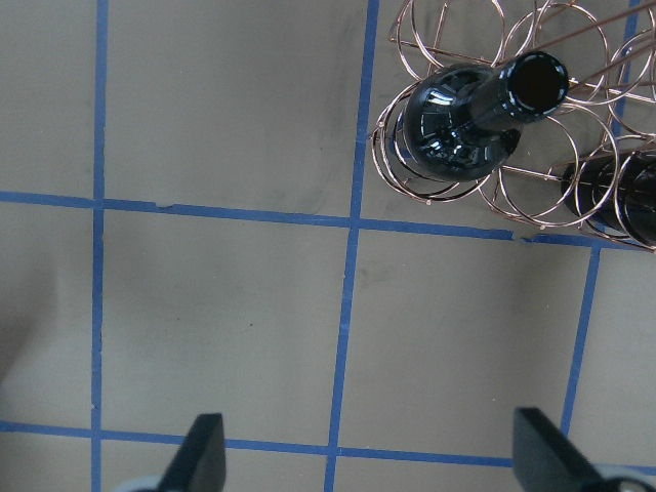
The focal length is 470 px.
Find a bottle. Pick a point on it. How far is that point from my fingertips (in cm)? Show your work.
Where the fingertips would meet: pixel (366, 421), depth ≈ 16.0 cm
Bottle: pixel (465, 113), depth ≈ 25.2 cm
Forward = object depth − fingertip depth = 25.2 − 16.0 = 9.2 cm
Right of the fingertips ≈ 5.9 cm
Down from the fingertips ≈ -12.9 cm
Total distance = √(forward² + right² + down²) = √(9.2² + 5.9² + (-12.9)²) = 16.9 cm
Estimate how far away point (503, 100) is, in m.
0.198
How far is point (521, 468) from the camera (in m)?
0.140
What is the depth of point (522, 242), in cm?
45.9
